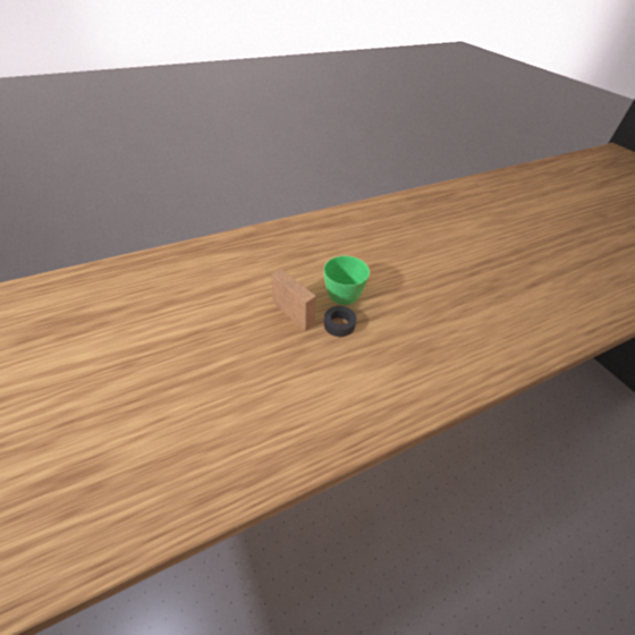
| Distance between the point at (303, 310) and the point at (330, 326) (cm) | 5.2 centimetres |
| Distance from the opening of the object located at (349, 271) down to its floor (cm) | 5.0 centimetres |
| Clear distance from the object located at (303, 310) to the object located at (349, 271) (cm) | 5.1 centimetres |
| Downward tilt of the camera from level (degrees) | 47 deg |
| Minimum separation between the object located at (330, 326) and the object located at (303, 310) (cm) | 1.4 centimetres |
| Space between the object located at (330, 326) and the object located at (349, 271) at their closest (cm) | 1.6 centimetres |
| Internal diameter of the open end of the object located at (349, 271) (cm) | 7.6 centimetres |
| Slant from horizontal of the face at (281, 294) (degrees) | 90 deg |
